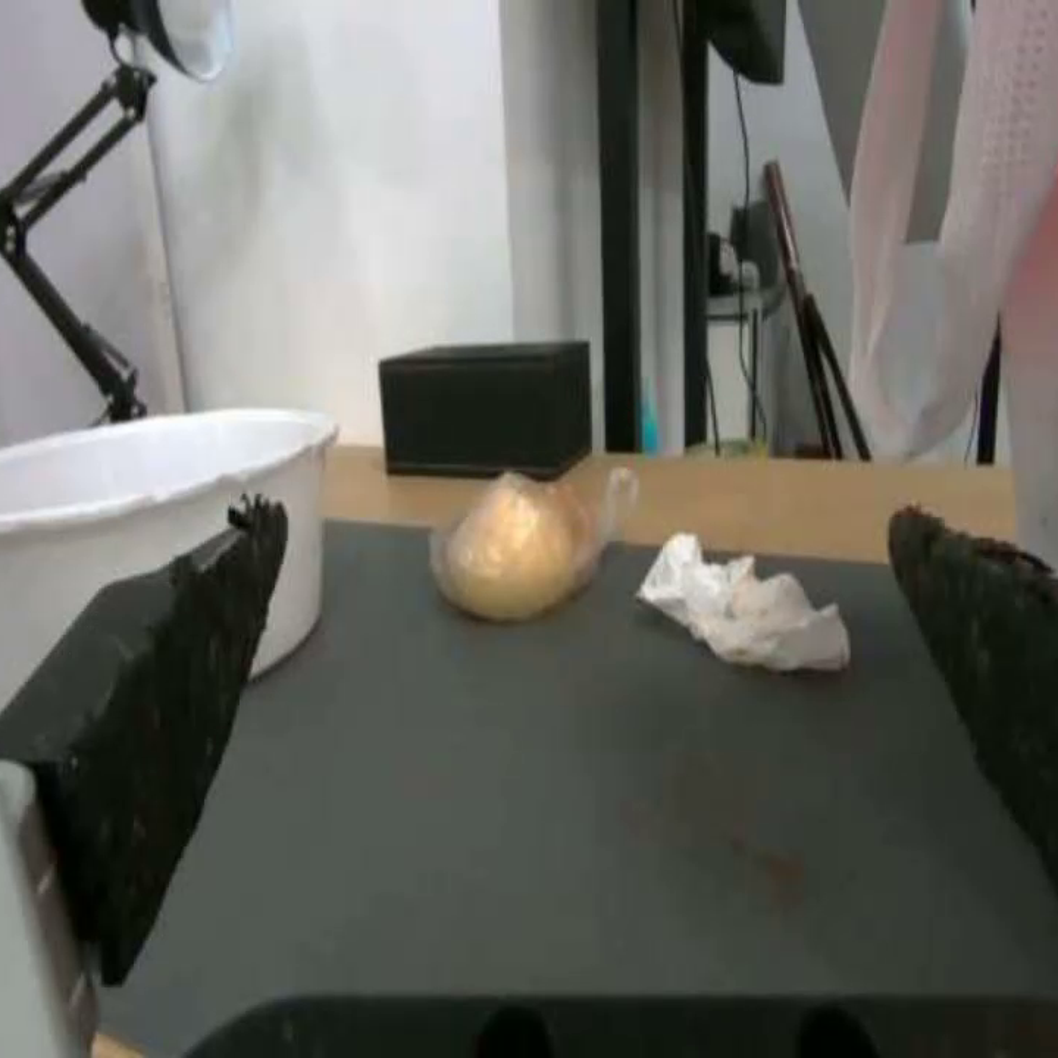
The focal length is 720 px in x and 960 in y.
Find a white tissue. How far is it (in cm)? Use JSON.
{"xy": [754, 622], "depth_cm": 37.2}
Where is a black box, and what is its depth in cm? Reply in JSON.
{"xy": [470, 409], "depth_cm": 73.3}
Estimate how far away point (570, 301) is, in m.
0.98
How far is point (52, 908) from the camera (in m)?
0.07
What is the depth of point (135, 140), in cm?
96.3
